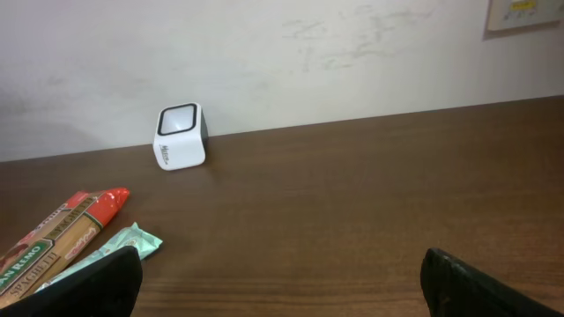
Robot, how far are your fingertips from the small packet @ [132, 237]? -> 29.6 cm
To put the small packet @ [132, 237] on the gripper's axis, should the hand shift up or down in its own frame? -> down
